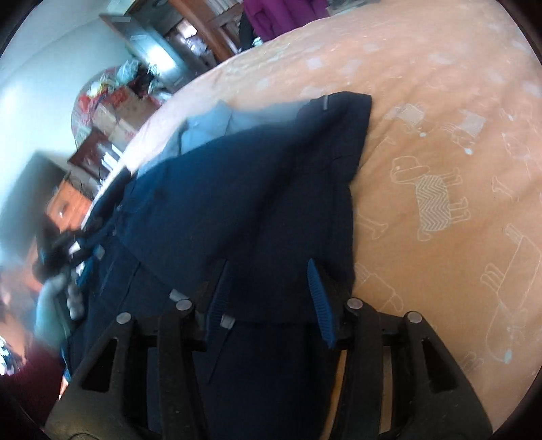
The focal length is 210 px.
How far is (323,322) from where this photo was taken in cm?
7.5

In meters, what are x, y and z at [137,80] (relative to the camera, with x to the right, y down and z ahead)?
(-1.383, -1.458, 1.543)

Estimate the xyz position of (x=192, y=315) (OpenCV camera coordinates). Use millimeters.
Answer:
(-29, 38, 72)

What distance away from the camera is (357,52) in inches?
10.54

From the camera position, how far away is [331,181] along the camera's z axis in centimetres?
15.0

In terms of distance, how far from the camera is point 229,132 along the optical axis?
0.297 meters

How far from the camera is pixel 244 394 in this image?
0.089 m

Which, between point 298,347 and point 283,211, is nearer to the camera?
point 298,347

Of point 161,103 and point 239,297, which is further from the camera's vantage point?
point 161,103

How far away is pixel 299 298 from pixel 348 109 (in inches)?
7.03

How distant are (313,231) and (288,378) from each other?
0.305ft

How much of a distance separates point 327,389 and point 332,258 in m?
0.076

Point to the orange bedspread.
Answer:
(440, 135)

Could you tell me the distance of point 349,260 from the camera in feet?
0.366

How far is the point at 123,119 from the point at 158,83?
775mm

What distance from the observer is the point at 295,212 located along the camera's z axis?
15.1 centimetres

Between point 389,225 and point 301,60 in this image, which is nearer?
point 389,225

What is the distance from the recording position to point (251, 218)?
161mm
